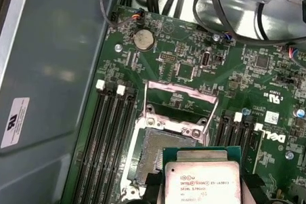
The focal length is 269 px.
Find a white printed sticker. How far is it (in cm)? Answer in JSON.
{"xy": [15, 123], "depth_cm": 16.0}
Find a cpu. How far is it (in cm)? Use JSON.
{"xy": [202, 198], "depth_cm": 14.7}
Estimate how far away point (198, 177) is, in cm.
14.8
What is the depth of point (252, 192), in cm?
12.6
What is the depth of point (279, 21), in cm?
29.1
